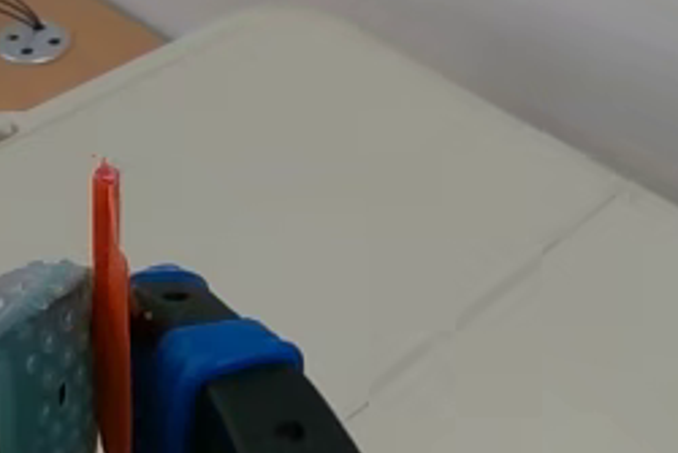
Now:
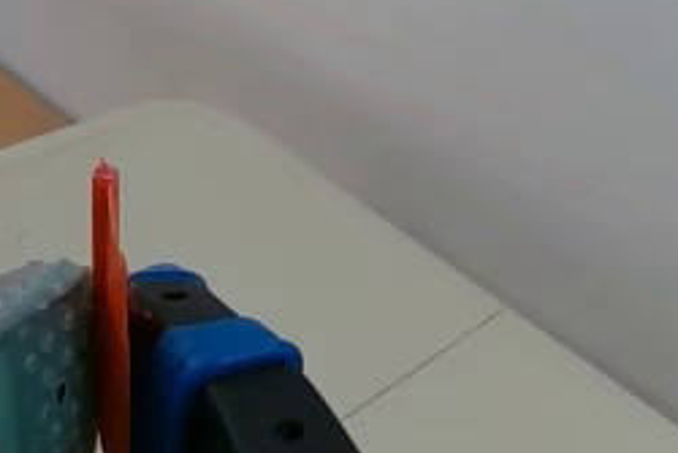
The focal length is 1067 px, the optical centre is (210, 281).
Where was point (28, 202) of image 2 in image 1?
[114, 132]
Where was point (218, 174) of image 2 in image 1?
[309, 80]
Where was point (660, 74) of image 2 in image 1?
out of view
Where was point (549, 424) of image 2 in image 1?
out of view
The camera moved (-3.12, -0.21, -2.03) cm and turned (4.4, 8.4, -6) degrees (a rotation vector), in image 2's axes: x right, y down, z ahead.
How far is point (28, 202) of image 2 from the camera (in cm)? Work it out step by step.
In image 1: (114, 132)
Lens distortion: small
Without the rotation = (114, 132) rotated by (-4.4, -8.4, 6) degrees = (-33, 195)
Shift in x = -33 − 28 = -61 px
Pixels from centre = -33 − 210 = -243 px
Depth = (focal length × move right − pixels from centre × move ahead) / shift = (1067 × (-3.12) − (-243) × (-2.03)) / (-61) = (-3329.04 − 493.29) / (-61) = -3822.33 / (-61) = 62.7 cm
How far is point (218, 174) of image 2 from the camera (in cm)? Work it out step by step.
In image 1: (309, 80)
Lens distortion: small
Without the rotation = (309, 80) rotated by (-4.4, -8.4, 6) degrees = (168, 168)
Shift in x = 168 − 218 = -50 px
Pixels from centre = 168 − 210 = -42 px
Depth = (focal length × move right − pixels from centre × move ahead) / shift = (1067 × (-3.12) − (-42) × (-2.03)) / (-50) = (-3329.04 − 85.26) / (-50) = -3414.3 / (-50) = 68.3 cm
